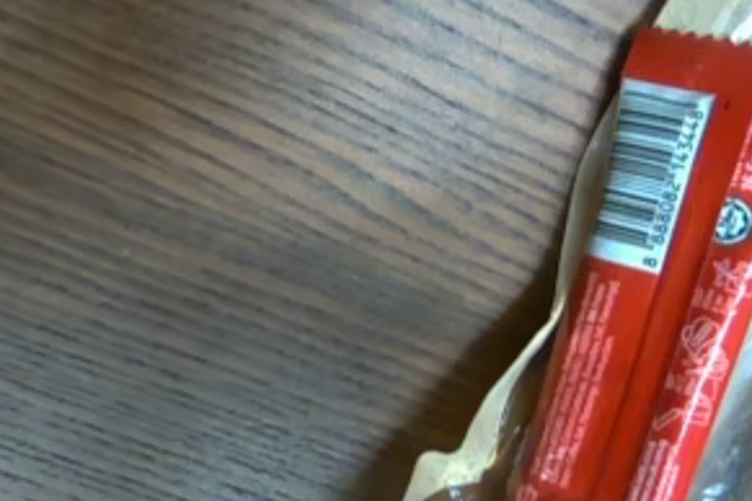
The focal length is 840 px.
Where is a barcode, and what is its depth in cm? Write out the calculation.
Position in the image: (660, 112)
Edge pixels: (631, 267), (668, 88)
Apparent size = √((668 - 631)² + (267 - 88)²) = 183 px
True size ≈ 3.3 cm
Depth = focal length · true size / apparent size = 840 · 3.3 / 183 = 15.1 cm
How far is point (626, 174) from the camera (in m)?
0.151
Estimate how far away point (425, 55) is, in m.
0.156
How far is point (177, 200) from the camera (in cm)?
16.0
